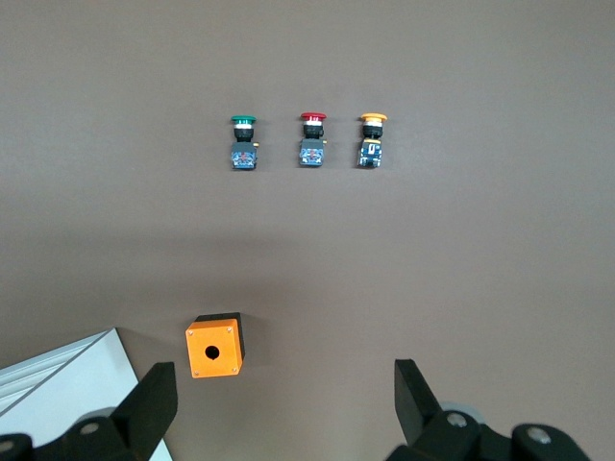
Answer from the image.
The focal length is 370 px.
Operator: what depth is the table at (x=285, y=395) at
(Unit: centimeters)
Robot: 63.6 centimeters, roughly.
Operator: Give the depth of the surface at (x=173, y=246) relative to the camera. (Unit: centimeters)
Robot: Maybe 60.1 centimeters.
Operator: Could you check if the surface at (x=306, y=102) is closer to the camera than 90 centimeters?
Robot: yes
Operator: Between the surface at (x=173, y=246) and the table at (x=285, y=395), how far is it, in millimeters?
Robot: ~316 millimeters
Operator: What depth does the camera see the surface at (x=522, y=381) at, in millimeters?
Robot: About 631 millimeters from the camera.
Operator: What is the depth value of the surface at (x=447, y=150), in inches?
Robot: Maybe 22.8 inches.
